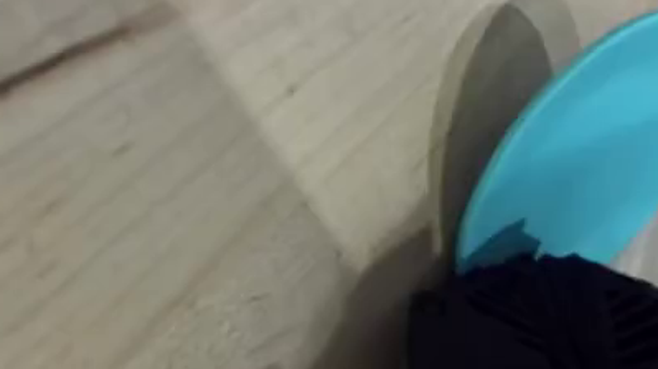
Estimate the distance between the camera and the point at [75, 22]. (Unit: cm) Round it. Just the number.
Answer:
8
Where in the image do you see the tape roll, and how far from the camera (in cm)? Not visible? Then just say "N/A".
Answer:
N/A
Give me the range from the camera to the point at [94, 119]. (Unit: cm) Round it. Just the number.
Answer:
9
